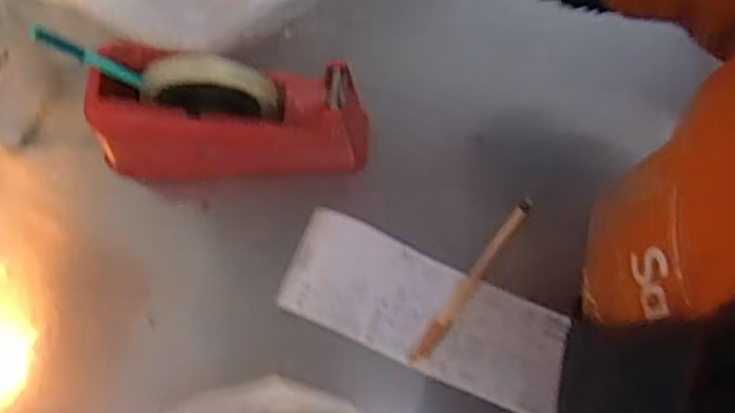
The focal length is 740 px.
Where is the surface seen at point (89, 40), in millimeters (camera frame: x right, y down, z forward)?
(-236, -141, 630)

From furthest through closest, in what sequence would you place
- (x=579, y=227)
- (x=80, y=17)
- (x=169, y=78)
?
(x=579, y=227)
(x=80, y=17)
(x=169, y=78)

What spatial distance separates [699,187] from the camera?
303mm

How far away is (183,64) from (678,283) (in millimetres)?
336

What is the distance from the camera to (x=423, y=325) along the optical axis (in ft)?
1.803

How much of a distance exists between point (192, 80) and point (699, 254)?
335 mm

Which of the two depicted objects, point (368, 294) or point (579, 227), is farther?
point (579, 227)

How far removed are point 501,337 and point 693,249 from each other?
254 millimetres

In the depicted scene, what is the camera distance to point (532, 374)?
0.539m

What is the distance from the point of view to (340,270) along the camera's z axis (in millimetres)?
542

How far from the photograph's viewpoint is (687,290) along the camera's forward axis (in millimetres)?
297

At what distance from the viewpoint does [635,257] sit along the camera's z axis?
0.319m

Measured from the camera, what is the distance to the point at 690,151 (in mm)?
312

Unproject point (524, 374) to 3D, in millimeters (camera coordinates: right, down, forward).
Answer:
(114, 122, 539)

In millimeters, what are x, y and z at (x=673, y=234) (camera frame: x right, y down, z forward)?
(126, 12, 306)

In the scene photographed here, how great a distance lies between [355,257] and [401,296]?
4.5cm

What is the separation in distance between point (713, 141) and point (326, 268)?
0.300 meters

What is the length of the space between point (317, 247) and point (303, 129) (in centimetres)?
8.7

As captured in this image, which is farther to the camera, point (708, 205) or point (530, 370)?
point (530, 370)

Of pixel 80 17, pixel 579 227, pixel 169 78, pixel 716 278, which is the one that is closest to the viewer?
pixel 716 278

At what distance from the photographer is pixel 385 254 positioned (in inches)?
21.75

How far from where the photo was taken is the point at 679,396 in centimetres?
26.8

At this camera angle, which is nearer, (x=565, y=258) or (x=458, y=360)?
(x=458, y=360)
